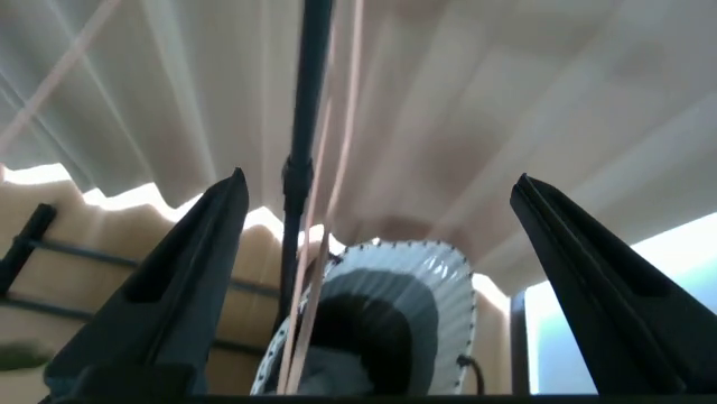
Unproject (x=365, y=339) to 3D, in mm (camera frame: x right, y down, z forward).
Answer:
(19, 371, 999)

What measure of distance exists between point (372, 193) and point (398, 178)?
0.092 m

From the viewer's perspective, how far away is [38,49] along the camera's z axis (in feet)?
1.947

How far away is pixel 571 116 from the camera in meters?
0.628

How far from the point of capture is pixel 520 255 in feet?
3.274

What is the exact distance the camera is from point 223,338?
3.052 feet

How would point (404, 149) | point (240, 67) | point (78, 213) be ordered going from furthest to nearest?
point (78, 213) > point (404, 149) > point (240, 67)

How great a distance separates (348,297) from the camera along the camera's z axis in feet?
3.168

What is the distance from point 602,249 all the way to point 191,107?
0.730 metres

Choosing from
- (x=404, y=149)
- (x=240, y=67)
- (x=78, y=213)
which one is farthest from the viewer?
(x=78, y=213)

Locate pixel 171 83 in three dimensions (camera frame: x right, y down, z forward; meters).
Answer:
(-0.337, -0.216, 0.654)

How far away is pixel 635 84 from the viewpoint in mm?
556

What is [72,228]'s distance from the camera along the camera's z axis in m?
0.946

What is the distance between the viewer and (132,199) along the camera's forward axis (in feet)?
3.314

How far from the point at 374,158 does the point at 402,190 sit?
13.0 cm

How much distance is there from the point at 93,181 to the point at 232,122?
18.78 inches

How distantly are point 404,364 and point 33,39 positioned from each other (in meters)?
0.984

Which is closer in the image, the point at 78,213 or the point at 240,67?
the point at 240,67

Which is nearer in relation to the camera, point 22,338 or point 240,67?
point 240,67

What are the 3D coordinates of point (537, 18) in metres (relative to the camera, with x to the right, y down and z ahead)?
(0.245, -0.254, 0.500)

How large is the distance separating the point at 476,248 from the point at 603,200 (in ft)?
1.154

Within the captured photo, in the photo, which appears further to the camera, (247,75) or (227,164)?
(227,164)

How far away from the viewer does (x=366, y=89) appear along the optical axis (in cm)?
63.0
